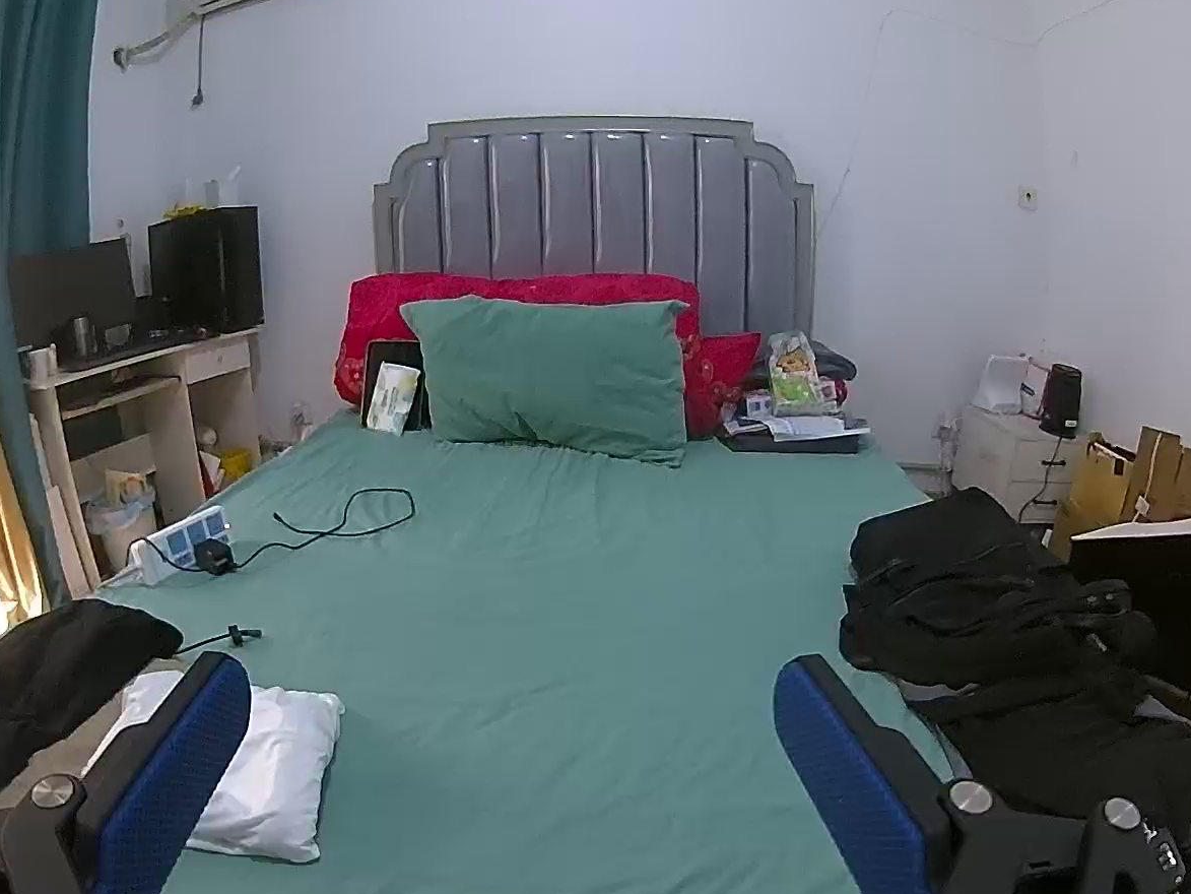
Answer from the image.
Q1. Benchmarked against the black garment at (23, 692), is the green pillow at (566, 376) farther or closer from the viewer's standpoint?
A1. farther

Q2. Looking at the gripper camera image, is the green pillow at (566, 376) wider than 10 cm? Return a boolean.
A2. true

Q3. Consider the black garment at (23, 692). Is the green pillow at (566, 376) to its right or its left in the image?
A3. right

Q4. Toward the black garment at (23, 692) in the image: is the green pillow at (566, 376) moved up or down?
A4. down

